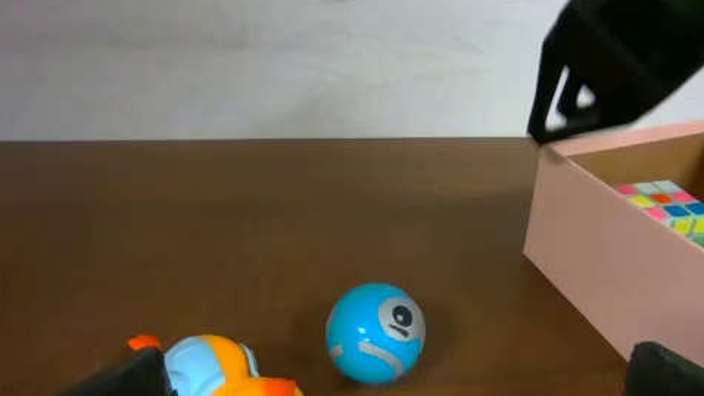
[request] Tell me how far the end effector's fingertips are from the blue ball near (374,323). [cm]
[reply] The blue ball near (374,323) is 16.9 centimeters away.
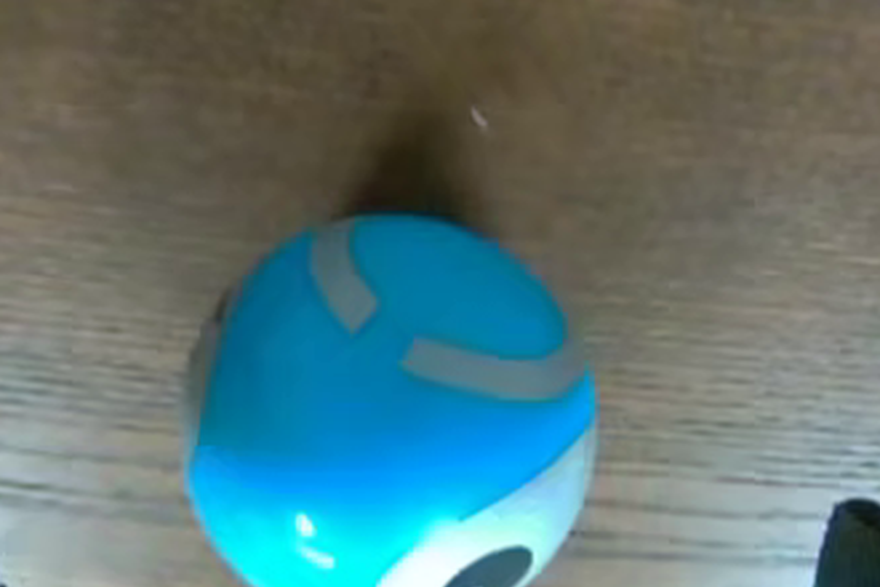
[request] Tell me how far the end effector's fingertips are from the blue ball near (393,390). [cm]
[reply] The blue ball near (393,390) is 1.9 centimeters away.
